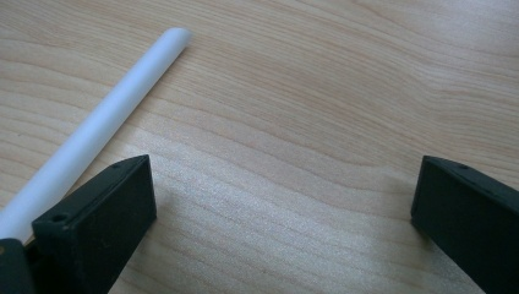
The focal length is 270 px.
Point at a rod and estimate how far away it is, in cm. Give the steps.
Position in the image: (104, 129)
Opposite edges: (80, 122), (104, 144)
Span in the image = √((104 - 80)² + (144 - 122)²) = 33 px
Real span ≈ 1.3 cm
Distance from the camera = focal length × real span / span in the image = 270 × 1.3 / 33 = 10.6 cm
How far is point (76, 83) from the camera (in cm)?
12.5
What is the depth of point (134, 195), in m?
0.071
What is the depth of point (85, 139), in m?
0.102
